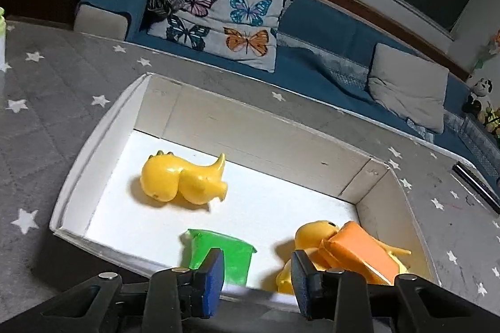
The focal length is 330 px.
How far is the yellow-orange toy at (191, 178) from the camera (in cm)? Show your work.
True size ≈ 6.8 cm
Opposite edges: (140, 175), (222, 180)
Size in the image = √((222 - 140)² + (180 - 175)²) = 82 px
Depth = focal length × true size / size in the image = 330 × 6.8 / 82 = 27.4 cm
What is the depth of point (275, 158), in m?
0.351
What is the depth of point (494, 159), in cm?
184.2
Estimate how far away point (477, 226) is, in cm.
51.6
